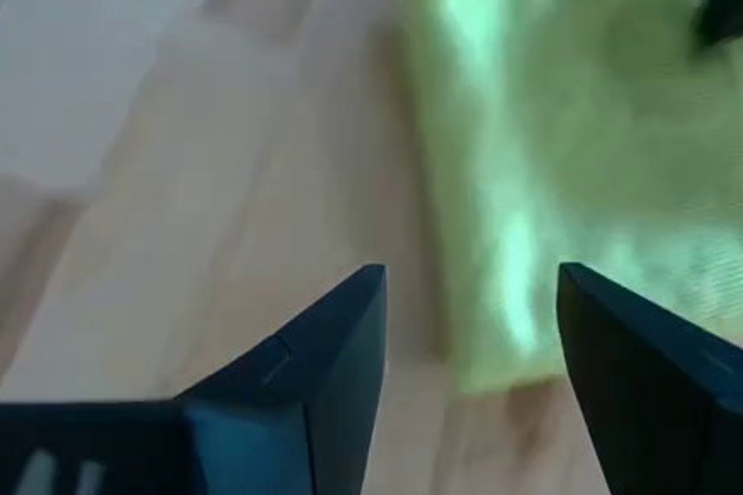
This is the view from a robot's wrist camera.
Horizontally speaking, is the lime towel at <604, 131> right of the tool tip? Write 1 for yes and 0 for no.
1

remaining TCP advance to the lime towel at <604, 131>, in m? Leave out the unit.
0.103

